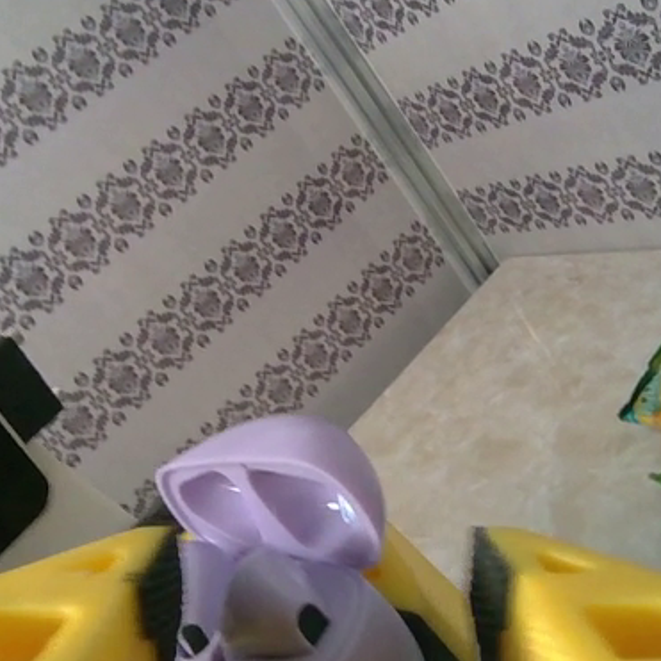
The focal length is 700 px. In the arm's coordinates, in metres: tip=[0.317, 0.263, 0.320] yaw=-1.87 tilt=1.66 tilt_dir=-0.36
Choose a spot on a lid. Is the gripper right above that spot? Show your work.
Lid: at (285, 485)
Where the gripper would land: (376, 616)
Gap right in the picture ≈ -0.004 m
Gap up in the picture ≈ 0.014 m
Picture right, in the arm's axes = (cos(yaw), sin(yaw)) = (cos(-1.87), sin(-1.87)) = (-0.295, -0.956)
Picture up, in the arm's axes = (-sin(yaw), cos(yaw)) = (0.956, -0.295)
Move = gap right · picture right + gap up · picture up = -0.004 · (-0.295, -0.956) + 0.014 · (0.956, -0.295) = (0.015, 0.000) m
Goal = tip + move = (0.317, 0.263) + (0.015, 0.000) = (0.332, 0.263) m
Length of the move = √(0.015² + 0.000²) = 0.015 m
Lined up (within 0.02 m)? 0.015 < 0.02, so yes
